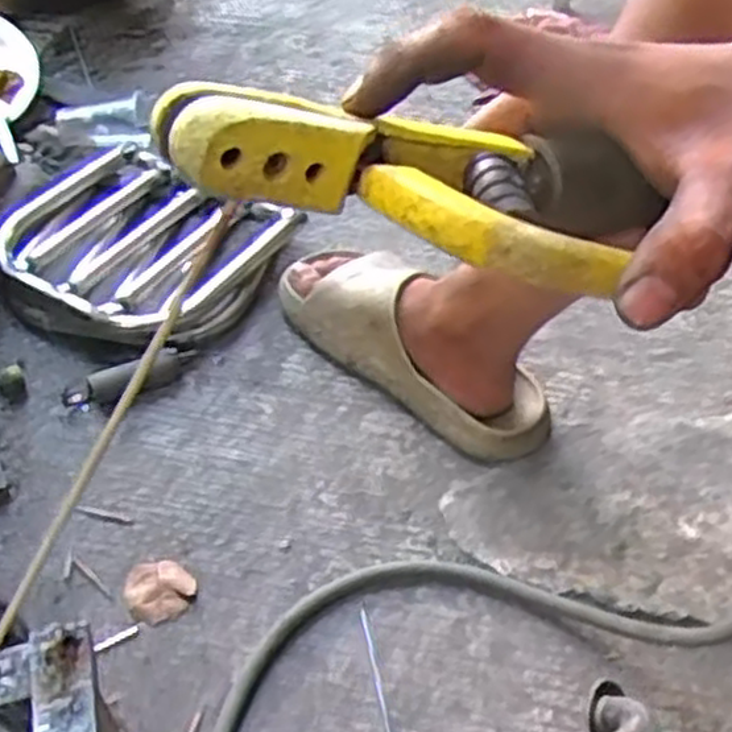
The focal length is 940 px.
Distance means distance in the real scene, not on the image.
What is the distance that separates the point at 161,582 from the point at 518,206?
54.2cm

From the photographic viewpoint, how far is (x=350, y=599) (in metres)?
0.729

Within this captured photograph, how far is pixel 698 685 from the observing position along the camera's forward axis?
2.294ft

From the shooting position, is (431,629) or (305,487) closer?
(431,629)

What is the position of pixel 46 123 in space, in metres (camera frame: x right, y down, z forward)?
(-0.383, -0.292, 1.116)

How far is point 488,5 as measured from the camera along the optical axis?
1.423m

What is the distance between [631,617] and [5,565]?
1.555 ft

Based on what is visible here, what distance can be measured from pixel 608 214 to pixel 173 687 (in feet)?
1.643

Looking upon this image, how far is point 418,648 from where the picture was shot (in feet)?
2.336

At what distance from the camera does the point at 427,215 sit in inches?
10.57

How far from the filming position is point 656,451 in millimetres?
828

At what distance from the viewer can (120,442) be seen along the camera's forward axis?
0.824 metres

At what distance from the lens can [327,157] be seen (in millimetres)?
267

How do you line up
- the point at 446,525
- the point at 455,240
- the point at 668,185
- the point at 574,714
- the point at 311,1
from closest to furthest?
the point at 455,240
the point at 668,185
the point at 574,714
the point at 446,525
the point at 311,1

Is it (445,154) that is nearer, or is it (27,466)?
(445,154)

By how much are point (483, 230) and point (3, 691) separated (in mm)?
273

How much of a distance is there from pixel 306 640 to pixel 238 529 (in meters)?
0.111

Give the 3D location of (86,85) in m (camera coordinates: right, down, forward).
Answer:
(-0.364, -0.367, 1.206)

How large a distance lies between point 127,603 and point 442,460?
0.920ft

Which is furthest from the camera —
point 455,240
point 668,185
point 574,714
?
point 574,714

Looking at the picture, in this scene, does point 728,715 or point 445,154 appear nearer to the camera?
point 445,154

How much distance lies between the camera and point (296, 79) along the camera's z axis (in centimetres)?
124.7

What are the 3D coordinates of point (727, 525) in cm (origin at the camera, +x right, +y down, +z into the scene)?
(30.0, 13.1, 78.3)
